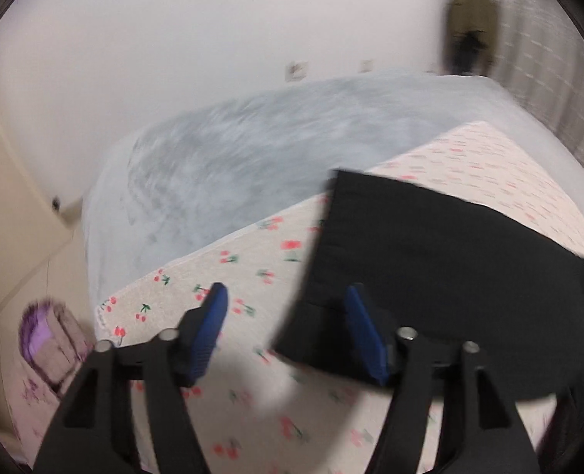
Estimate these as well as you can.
1. Is distance camera to the point at [136, 365] smaller than 10 cm?
Yep
2. Of the point at [370, 302] and the point at [447, 246], which lies nearer to the camera?
point at [370, 302]
3. What depth would a depth sensor at the camera report for the point at [400, 197]? (Unit: centimetres) Number only.
16.9
4. Check if the point at [425, 219] is closer to camera than the point at [364, 426].
Nope
5. The point at [468, 311] is less than 5 cm from camera, true?
Nope
6. How far apart are the point at [468, 311] and the point at [364, 426] in real space, point to point? (Unit: centimetres) Number only.
9.5
7. Tell me how far it is between the point at [136, 365] and the point at [400, 197]. (Unit: centimetres) Number only.
19.2
